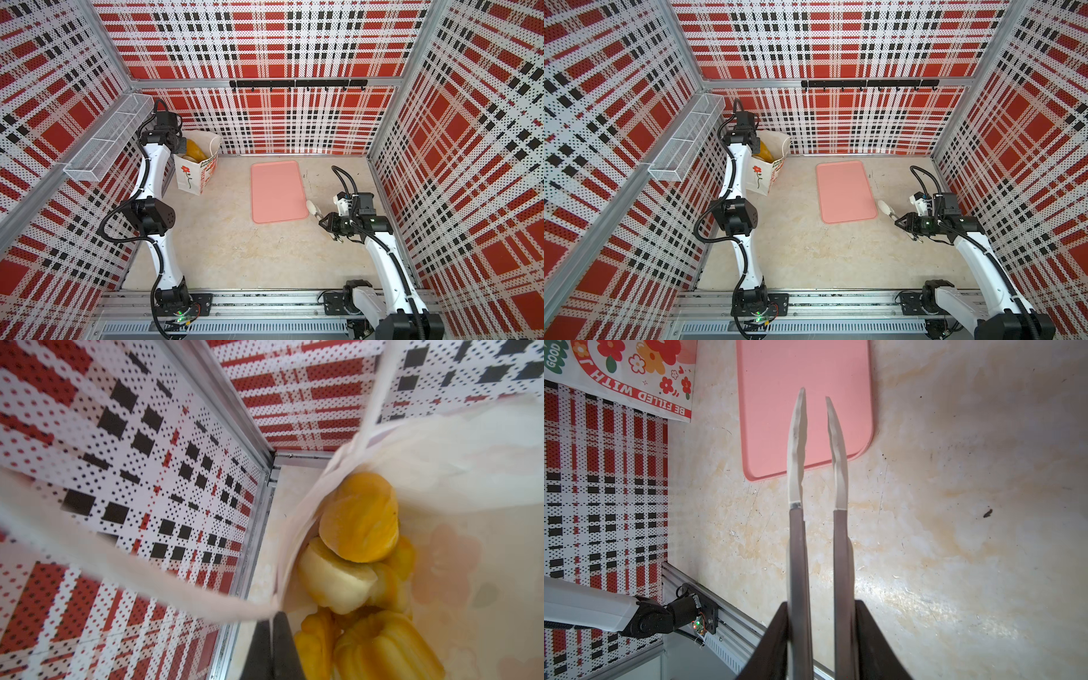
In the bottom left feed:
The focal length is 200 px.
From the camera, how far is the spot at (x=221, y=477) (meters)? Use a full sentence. The spot at (x=221, y=477) sits 0.372 m from the camera.
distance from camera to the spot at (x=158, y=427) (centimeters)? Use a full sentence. Looking through the camera, the spot at (x=158, y=427) is about 25.2 cm away.
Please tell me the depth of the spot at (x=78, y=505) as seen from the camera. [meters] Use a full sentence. Measured from the camera, the spot at (x=78, y=505) is 0.190 m away.
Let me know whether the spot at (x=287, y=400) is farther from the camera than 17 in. no
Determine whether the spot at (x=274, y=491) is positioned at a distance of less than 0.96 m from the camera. yes
